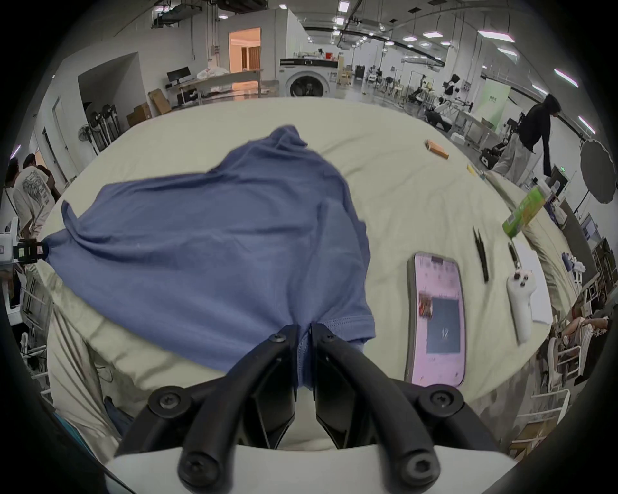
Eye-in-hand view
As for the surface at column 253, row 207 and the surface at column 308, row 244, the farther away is the surface at column 253, row 207.
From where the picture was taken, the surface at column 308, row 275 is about 0.139 m away.
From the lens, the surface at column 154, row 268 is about 0.140 m away.
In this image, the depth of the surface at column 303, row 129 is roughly 0.429 m.
